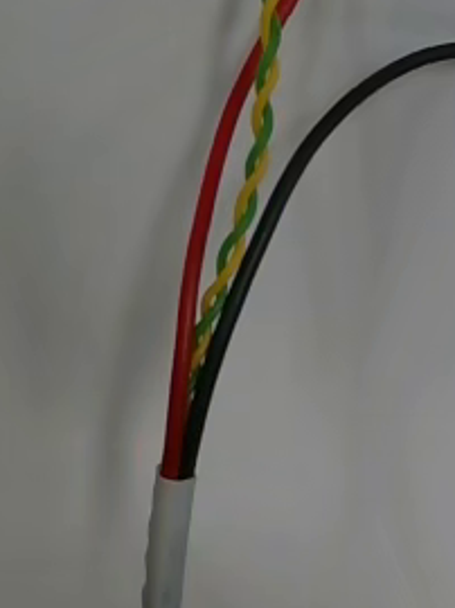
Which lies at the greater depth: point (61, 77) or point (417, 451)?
Point (417, 451) sits farther back.
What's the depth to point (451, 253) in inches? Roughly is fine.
5 in or so.
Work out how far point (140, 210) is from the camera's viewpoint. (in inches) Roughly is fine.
Roughly 5 in.
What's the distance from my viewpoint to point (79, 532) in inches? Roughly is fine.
It's about 5 in away.
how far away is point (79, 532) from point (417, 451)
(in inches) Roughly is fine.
Just about 2 in.
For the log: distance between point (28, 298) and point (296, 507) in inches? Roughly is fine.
2 in or so.
